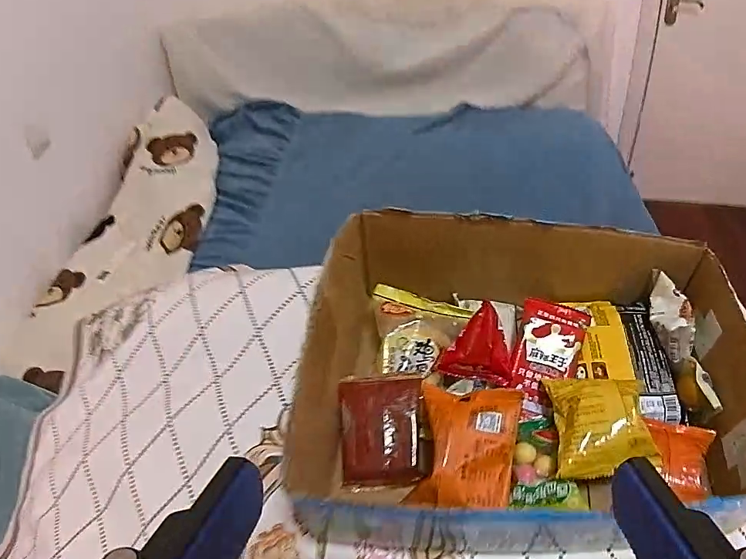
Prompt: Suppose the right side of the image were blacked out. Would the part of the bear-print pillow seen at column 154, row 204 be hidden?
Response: no

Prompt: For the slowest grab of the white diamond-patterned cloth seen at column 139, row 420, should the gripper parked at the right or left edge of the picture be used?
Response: right

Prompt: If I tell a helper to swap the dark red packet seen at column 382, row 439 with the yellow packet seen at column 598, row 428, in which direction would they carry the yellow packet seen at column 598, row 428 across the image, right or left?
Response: left

